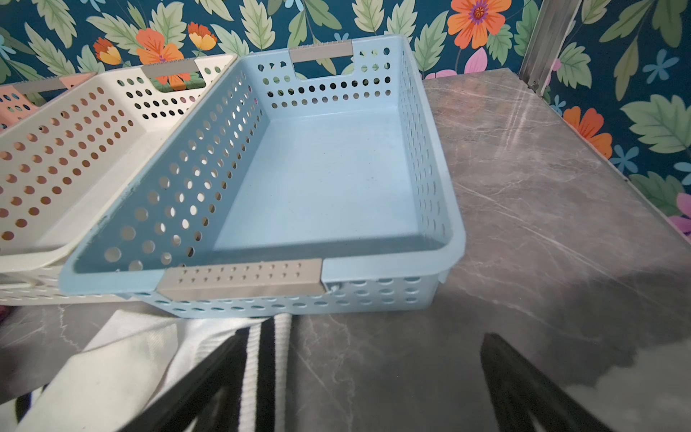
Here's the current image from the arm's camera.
The distance between the lens and the spot at pixel x=387, y=331 is 6.7 in.
distance from the spot at pixel x=272, y=179 to the spot at pixel x=387, y=331 is roughly 7.8 in
The spot at pixel x=469, y=208 and the spot at pixel x=338, y=38 are 12.2 in apart.
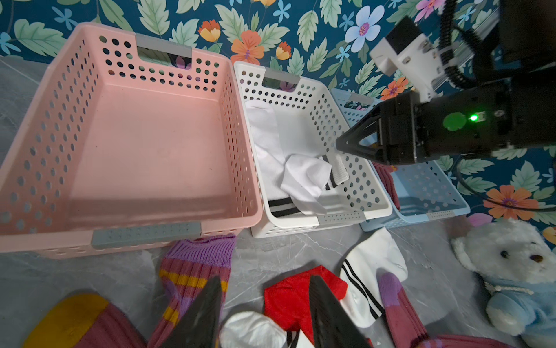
The distance between the lens and the spot at pixel x=301, y=268 is 11.1 in.
distance from the spot at pixel x=301, y=268 to the spot at pixel x=435, y=117 is roughly 9.1 in
The spot at pixel x=488, y=295 and the spot at pixel x=80, y=259 are 27.1 in apart.
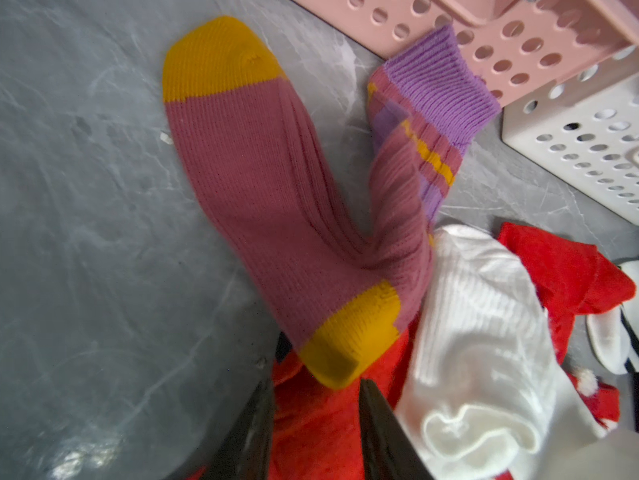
The distance between the lens and the spot at pixel x=535, y=121 is 7.2 in.
distance from the spot at pixel x=422, y=429 to the spot at pixel x=340, y=230 is roughly 3.5 in
The spot at pixel x=535, y=121 and the spot at pixel x=210, y=193 are 8.4 in apart.
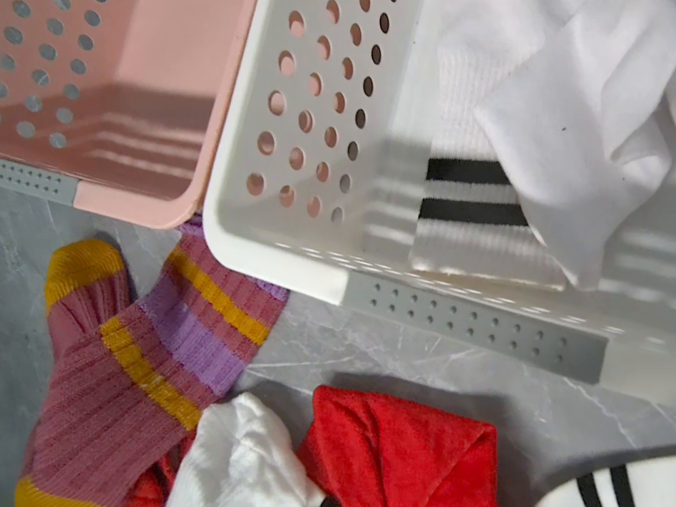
The distance between the lens and the spot at pixel x=250, y=137 is 7.6 in.
distance from the spot at pixel x=266, y=125 to the spot at pixel x=516, y=75 is roughly 4.0 in
The spot at pixel x=534, y=202 and the spot at pixel x=100, y=229 are 11.5 in apart.
